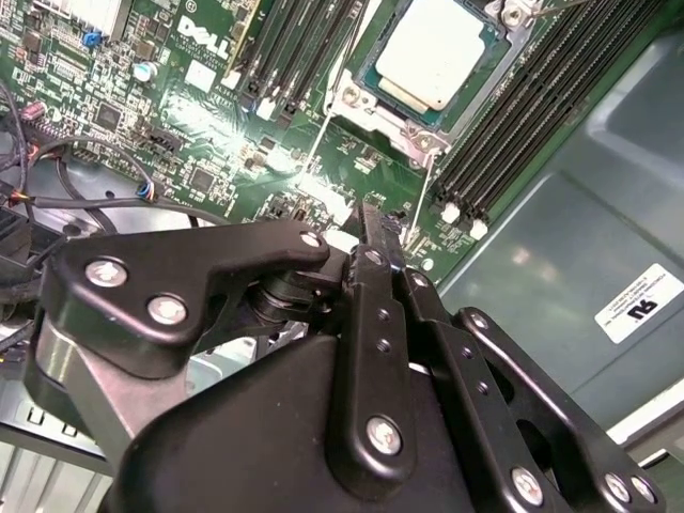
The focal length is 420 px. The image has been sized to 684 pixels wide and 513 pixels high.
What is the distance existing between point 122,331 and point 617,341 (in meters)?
0.162

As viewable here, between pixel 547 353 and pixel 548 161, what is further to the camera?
pixel 548 161

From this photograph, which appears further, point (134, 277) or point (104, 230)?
point (104, 230)

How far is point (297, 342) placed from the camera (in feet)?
0.280

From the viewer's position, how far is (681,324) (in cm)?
13.5

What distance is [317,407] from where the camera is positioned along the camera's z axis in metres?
0.071

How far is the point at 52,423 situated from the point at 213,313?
0.683ft

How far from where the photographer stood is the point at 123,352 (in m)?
0.065

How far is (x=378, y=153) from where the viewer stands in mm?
238

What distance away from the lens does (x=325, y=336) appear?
0.293 feet

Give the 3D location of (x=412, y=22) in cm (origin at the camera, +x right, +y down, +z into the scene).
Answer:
(3.4, -10.9, 19.8)

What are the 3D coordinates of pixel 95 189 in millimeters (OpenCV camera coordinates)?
(-154, -41, 263)

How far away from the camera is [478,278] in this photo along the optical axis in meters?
0.251

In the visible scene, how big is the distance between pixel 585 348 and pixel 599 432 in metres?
0.076

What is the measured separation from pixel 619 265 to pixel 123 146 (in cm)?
25.3

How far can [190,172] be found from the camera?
9.62 inches

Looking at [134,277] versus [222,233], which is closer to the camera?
[134,277]

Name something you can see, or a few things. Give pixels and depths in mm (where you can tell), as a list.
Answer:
- thin silvery cpu cover (412,130): 227 mm
- thin silvery wire lever (321,136)
- dull silvery-grey square cpu (438,55): 204 mm
